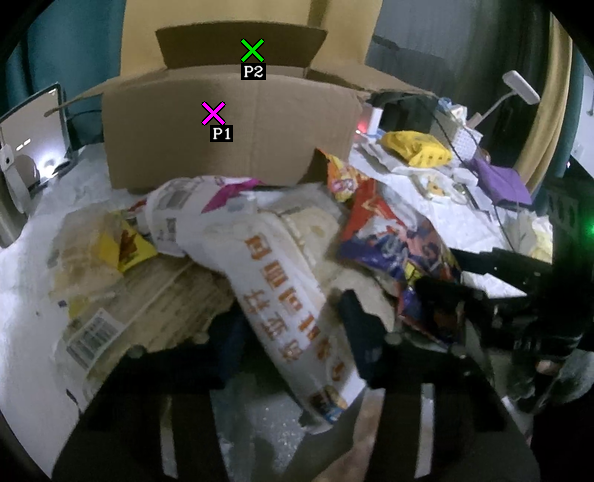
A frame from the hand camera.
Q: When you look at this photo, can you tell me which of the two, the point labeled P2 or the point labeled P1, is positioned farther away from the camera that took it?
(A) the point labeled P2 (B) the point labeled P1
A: A
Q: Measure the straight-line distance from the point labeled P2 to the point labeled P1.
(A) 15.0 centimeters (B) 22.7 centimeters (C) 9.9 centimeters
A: B
